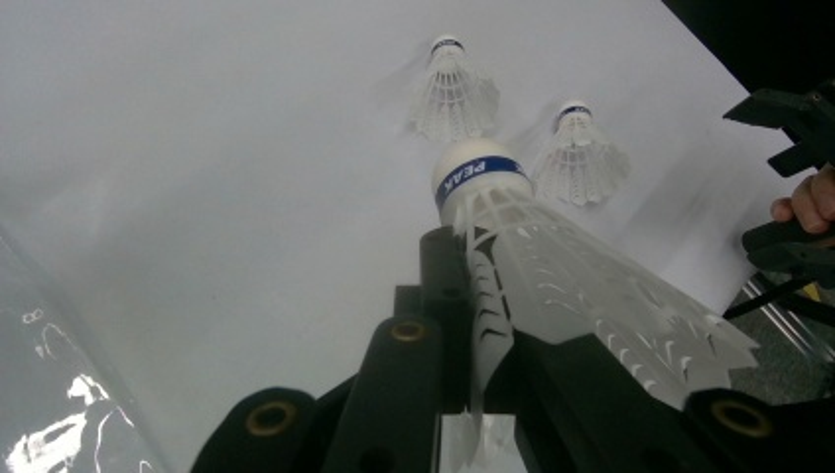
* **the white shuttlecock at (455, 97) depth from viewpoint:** 30.9 cm
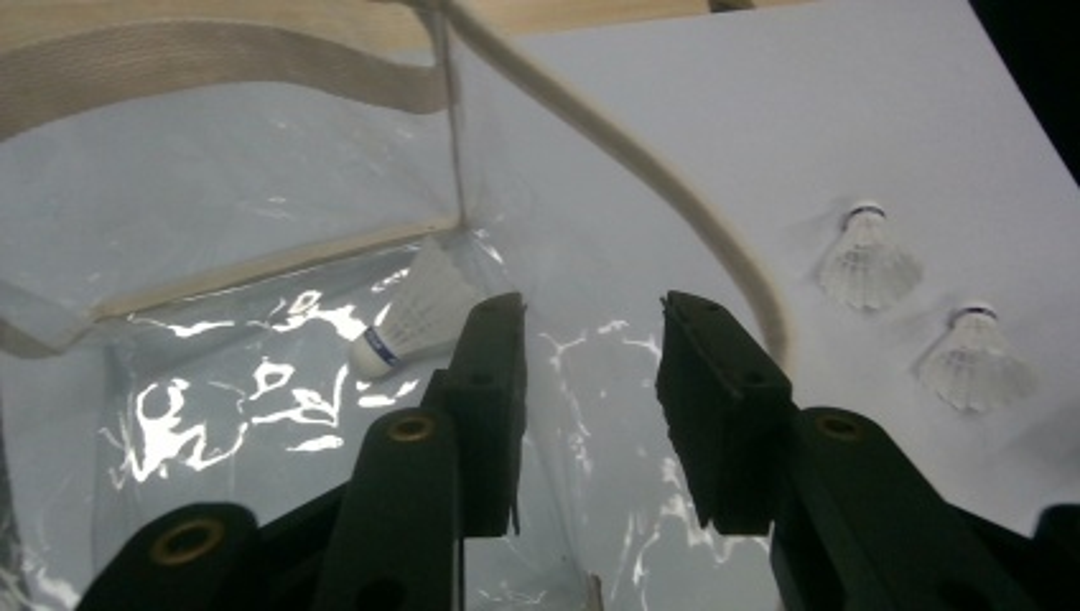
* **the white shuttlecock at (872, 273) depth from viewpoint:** 40.4 cm
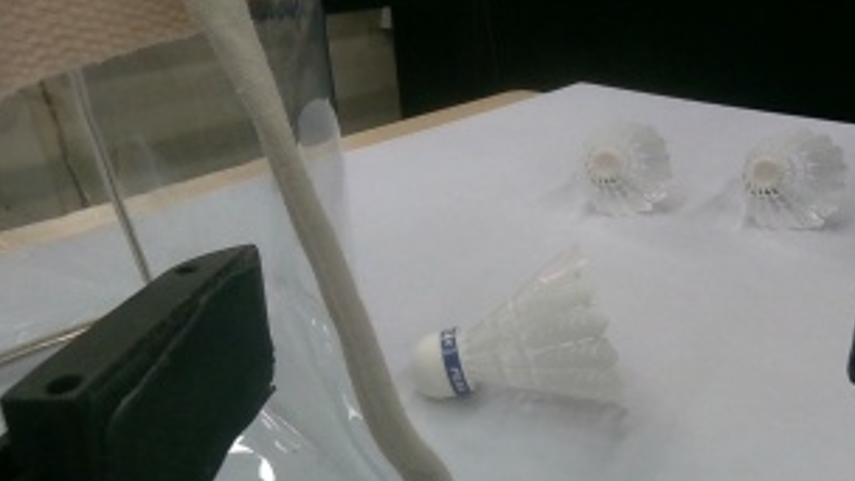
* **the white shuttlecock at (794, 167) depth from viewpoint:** 38.9 cm
